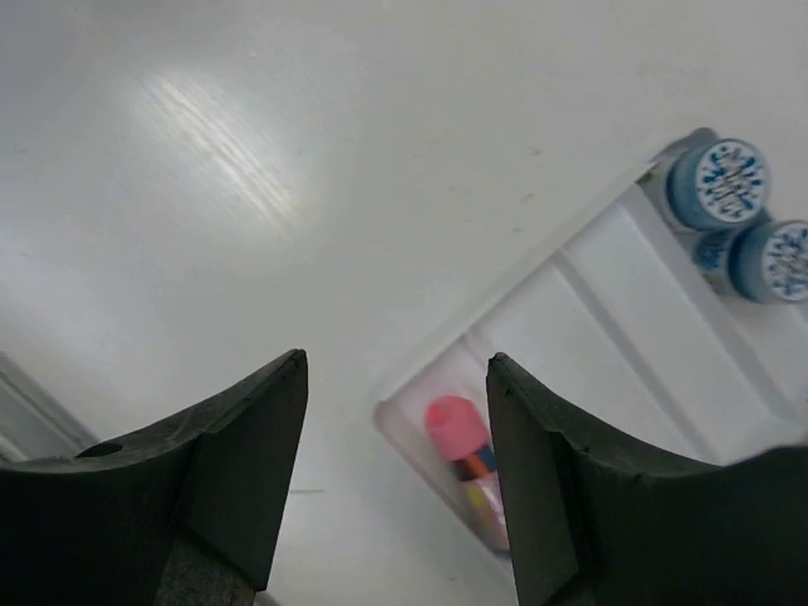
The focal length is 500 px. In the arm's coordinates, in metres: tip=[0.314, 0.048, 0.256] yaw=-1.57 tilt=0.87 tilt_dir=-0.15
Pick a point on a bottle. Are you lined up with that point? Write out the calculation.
Bottle: at (755, 264)
Spot straight below the gripper: (356, 319)
Gap right in the image: about 0.293 m
Gap up in the image: about 0.044 m
Image right, in the arm's axes = (cos(yaw), sin(yaw)) = (cos(-1.57), sin(-1.57)) = (0.001, -1.000)
Image up, in the arm's axes = (-sin(yaw), cos(yaw)) = (1.000, 0.001)
Move = gap right * image right + gap up * image up = 0.293 * (0.001, -1.000) + 0.044 * (1.000, 0.001) = (0.044, -0.293) m
Target = tip + move = (0.314, 0.048) + (0.044, -0.293) = (0.358, -0.245) m
Distance to move = sqrt(0.044^2 + (-0.293)^2) = 0.296 m
Lined up (within 0.02 m)? 0.296 >= 0.02, so no
